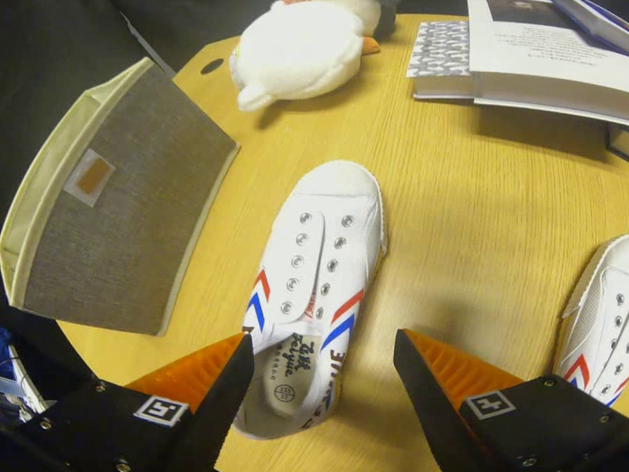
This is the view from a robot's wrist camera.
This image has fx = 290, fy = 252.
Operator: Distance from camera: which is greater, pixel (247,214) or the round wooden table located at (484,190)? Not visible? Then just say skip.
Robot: Probably pixel (247,214).
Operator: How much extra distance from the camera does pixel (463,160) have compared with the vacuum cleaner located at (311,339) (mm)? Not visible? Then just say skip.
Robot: skip
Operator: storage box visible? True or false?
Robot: true
